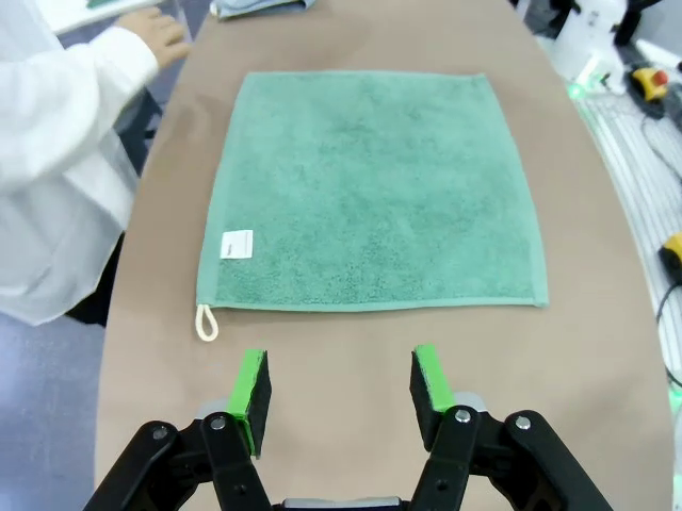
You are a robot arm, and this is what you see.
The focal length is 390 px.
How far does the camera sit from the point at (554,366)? The point at (554,366) sits about 12.5 inches away.
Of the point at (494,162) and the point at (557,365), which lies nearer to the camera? The point at (557,365) is closer.
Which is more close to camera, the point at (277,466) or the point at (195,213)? the point at (277,466)
